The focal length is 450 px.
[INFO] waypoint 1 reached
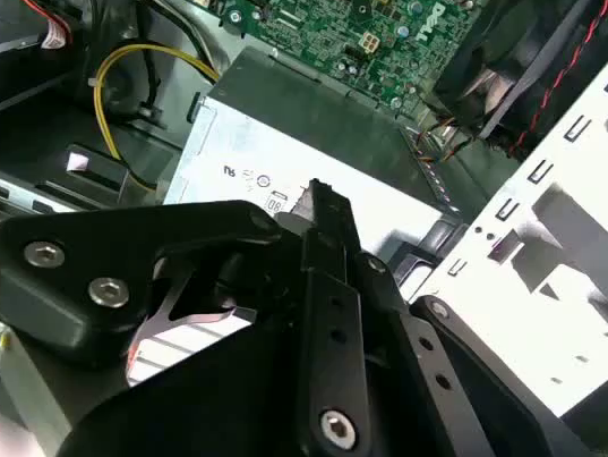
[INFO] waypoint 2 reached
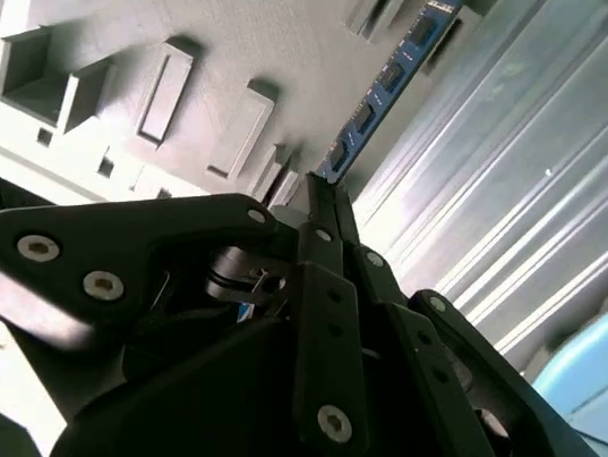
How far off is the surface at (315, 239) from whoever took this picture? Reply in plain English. The surface at (315, 239) appears at a camera distance of 121 mm.
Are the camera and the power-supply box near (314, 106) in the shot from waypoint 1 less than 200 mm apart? No.
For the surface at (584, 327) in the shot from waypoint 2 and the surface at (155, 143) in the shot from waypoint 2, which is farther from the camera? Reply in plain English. Between the surface at (584, 327) in the shot from waypoint 2 and the surface at (155, 143) in the shot from waypoint 2, the greater distance from the camera belongs to the surface at (584, 327) in the shot from waypoint 2.
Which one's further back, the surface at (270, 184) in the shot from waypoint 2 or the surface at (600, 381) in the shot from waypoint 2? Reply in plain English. Checking the surface at (270, 184) in the shot from waypoint 2 against the surface at (600, 381) in the shot from waypoint 2, the farther from the camera turns out to be the surface at (600, 381) in the shot from waypoint 2.
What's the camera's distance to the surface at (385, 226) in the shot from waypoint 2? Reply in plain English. The camera sees the surface at (385, 226) in the shot from waypoint 2 at a depth of 298 mm.
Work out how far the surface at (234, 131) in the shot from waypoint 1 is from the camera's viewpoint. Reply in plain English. From the look of it, the surface at (234, 131) in the shot from waypoint 1 is 209 mm from the camera.
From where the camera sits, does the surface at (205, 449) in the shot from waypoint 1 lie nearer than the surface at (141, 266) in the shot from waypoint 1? Yes.
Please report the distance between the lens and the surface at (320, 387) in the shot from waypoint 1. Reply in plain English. The photo places the surface at (320, 387) in the shot from waypoint 1 at a depth of 70 mm.
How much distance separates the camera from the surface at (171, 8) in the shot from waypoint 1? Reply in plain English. The estimated depth of the surface at (171, 8) in the shot from waypoint 1 from the camera is 309 mm.
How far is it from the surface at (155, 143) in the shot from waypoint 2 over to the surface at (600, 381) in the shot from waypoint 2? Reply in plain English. The Euclidean distance from the surface at (155, 143) in the shot from waypoint 2 to the surface at (600, 381) in the shot from waypoint 2 measures 335 mm.
